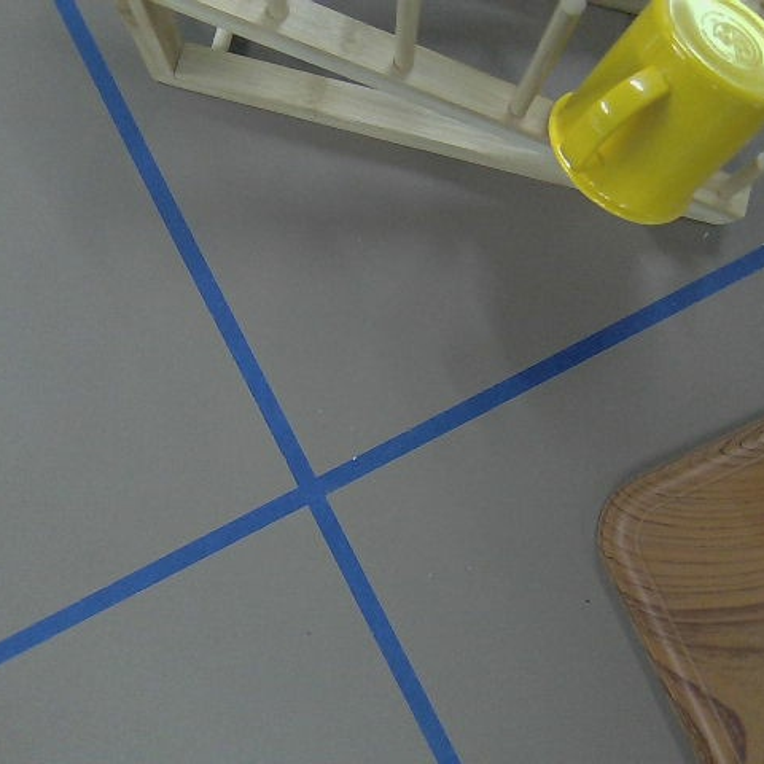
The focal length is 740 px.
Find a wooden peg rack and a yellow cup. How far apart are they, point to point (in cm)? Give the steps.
Wooden peg rack: pixel (354, 104), depth ≈ 37.5 cm
Yellow cup: pixel (672, 104), depth ≈ 27.8 cm
Offset in the image plane ≈ 12.3 cm
Depth offset = 37.5 - 27.8 = 9.7 cm
Distance = sqrt(offset in the image plane^2 + depth offset^2) = sqrt(12.3^2 + 9.7^2) = 15.7 cm
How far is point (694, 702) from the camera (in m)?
0.349
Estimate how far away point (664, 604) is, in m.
0.353
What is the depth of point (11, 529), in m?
0.377
